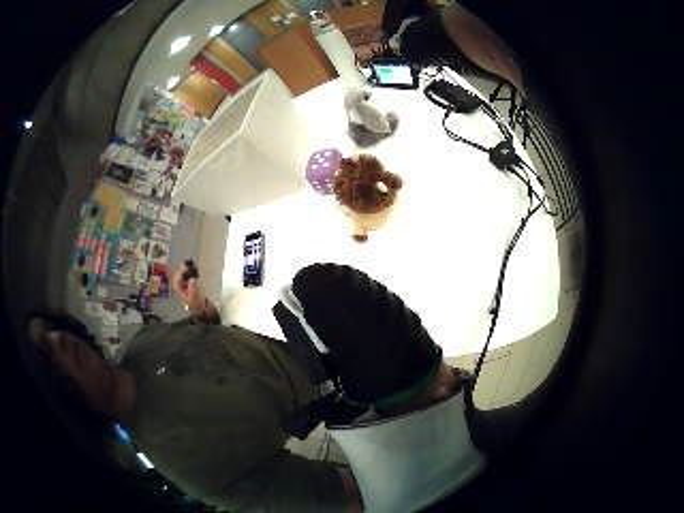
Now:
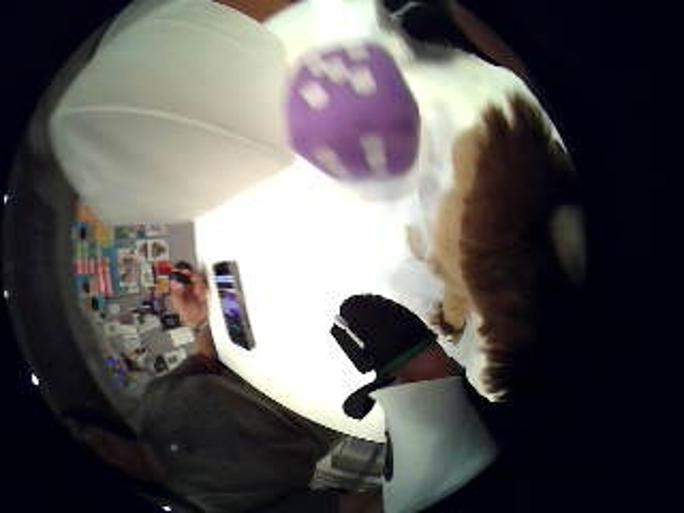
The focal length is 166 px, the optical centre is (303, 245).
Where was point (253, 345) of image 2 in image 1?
[263, 285]
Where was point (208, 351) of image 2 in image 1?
[215, 310]
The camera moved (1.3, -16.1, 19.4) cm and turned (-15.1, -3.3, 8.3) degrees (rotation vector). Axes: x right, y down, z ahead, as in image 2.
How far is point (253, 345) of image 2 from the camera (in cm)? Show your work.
Match in image 1: (263, 285)
Lens distortion: too large to triangulate
Depth by eye ≈ 24.0 cm
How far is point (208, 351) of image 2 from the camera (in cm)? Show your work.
Match in image 1: (215, 310)
Lens distortion: too large to triangulate
Depth by eye ≈ 34.7 cm
